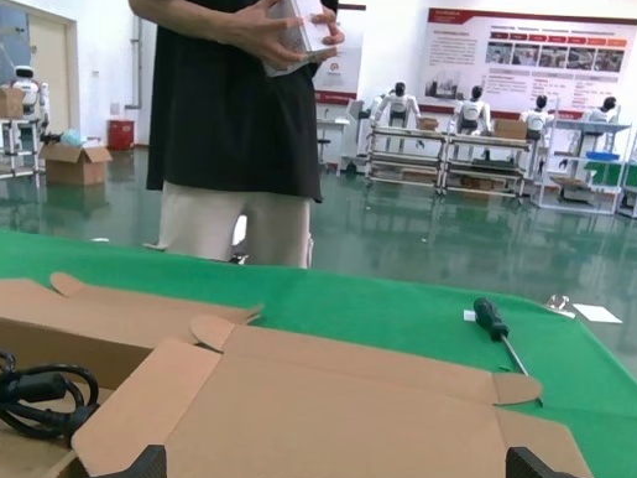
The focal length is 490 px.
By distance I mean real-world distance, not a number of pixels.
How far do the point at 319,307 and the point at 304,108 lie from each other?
445mm

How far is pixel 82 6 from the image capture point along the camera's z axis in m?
5.720

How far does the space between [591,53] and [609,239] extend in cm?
275.0

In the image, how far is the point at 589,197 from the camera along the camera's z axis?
576.0 cm

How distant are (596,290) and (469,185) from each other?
3130 millimetres

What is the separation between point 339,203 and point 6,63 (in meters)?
3.717

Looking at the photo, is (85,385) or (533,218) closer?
(85,385)

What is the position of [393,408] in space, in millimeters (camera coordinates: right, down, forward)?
(58, 131, 373)

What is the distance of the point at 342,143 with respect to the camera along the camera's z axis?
21.093 ft

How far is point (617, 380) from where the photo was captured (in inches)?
22.51

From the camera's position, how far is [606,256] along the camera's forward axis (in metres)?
4.017

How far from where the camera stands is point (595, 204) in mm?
5789

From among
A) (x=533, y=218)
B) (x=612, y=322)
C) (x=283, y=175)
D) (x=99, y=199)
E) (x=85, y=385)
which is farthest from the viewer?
(x=533, y=218)

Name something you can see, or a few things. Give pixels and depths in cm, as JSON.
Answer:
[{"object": "person", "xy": [241, 105], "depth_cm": 90.1}]

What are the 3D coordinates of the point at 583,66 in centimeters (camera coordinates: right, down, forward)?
(323.9, -211.2, 609.5)

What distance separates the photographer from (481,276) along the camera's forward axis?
3.310 metres

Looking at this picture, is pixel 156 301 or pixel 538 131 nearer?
pixel 156 301

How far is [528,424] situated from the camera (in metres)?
0.378
